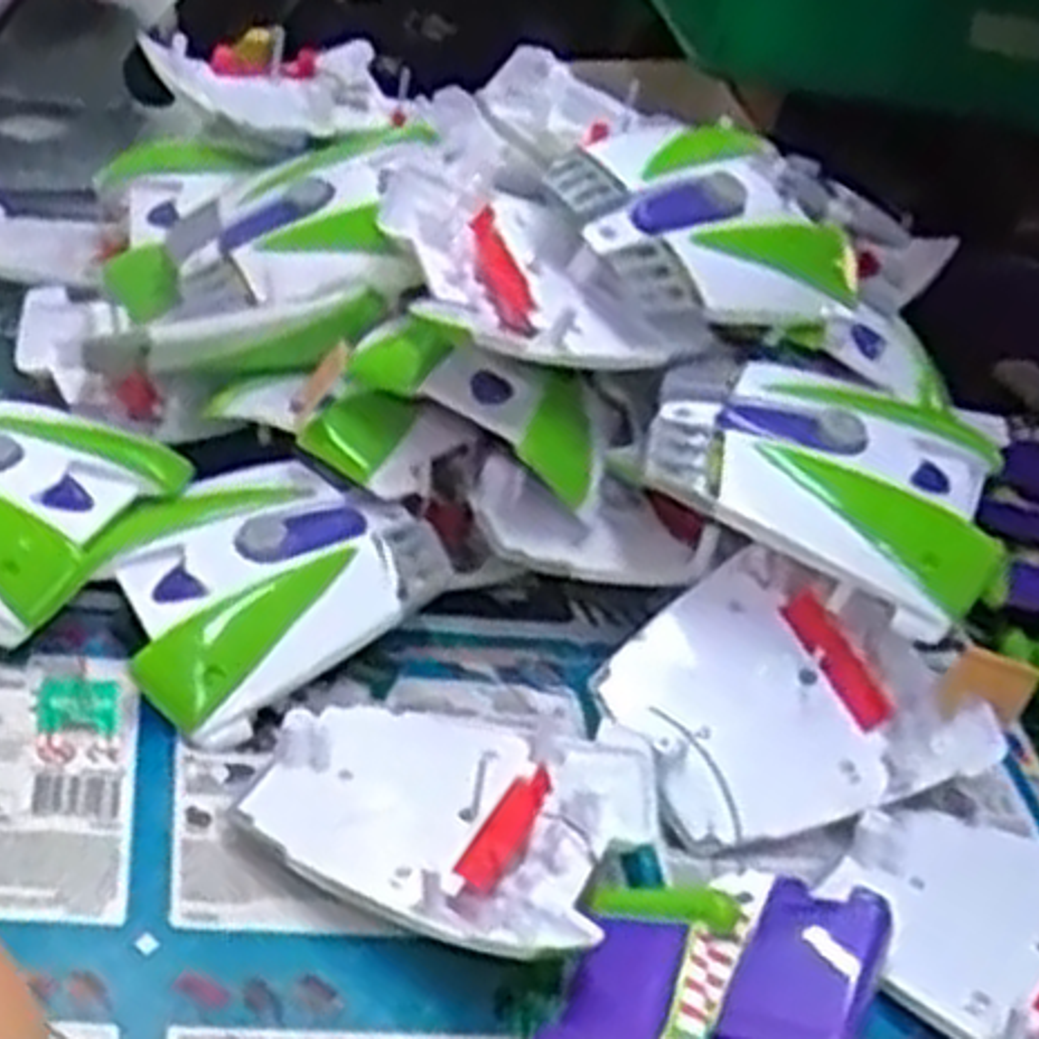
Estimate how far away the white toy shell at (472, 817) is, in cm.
48.0
